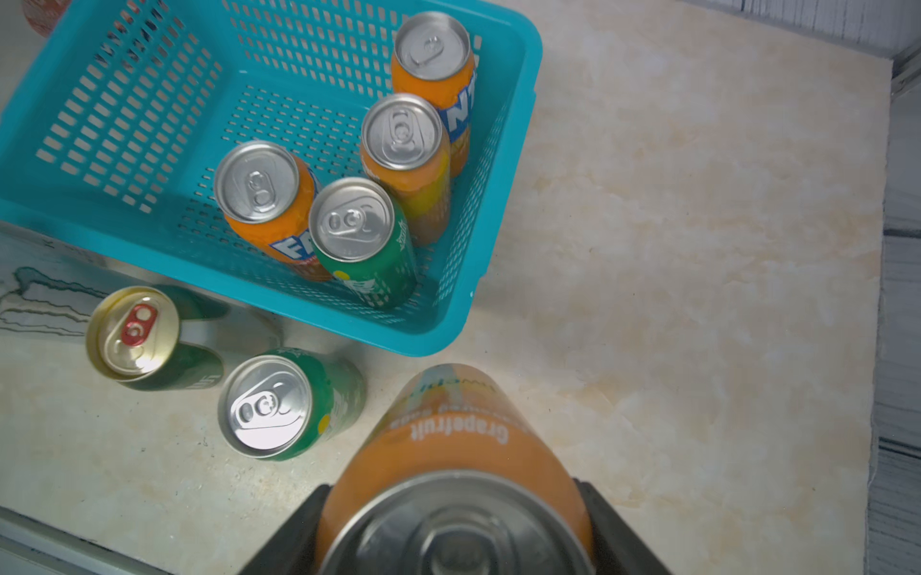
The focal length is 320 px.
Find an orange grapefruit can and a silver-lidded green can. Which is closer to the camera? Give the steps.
Orange grapefruit can: pixel (455, 496), depth ≈ 6.4 cm
Silver-lidded green can: pixel (292, 396), depth ≈ 19.1 cm
Depths: 6.4 < 19.1
Closer to the camera: orange grapefruit can
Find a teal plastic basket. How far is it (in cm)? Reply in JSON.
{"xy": [155, 82], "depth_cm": 28.8}
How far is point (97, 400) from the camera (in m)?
0.30
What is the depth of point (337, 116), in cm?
34.7
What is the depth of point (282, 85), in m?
0.35
